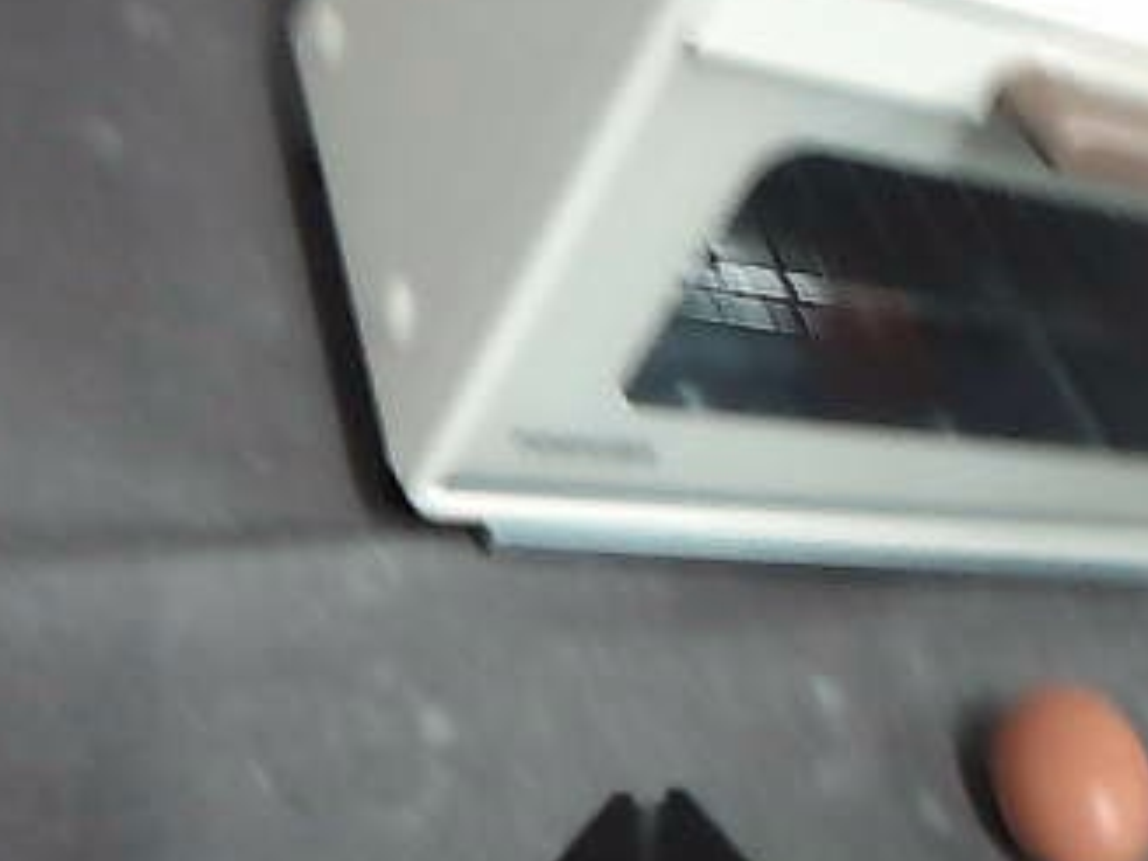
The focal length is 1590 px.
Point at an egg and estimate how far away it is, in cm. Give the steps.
Position in the image: (1072, 775)
Edges: (1008, 824), (1146, 755)
Size in the image = sqrt((1146 - 1008)**2 + (824 - 755)**2) = 154 px
Actual size ~ 4.6 cm
Distance from the camera = focal length * actual size / size in the image = 1590 * 4.6 / 154 = 47.5 cm
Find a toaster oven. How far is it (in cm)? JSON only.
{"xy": [894, 134], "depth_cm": 35.3}
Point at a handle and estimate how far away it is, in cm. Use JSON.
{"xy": [1090, 134], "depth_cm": 33.1}
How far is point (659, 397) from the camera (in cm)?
40.8
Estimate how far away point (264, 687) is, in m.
0.385
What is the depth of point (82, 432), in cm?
41.6
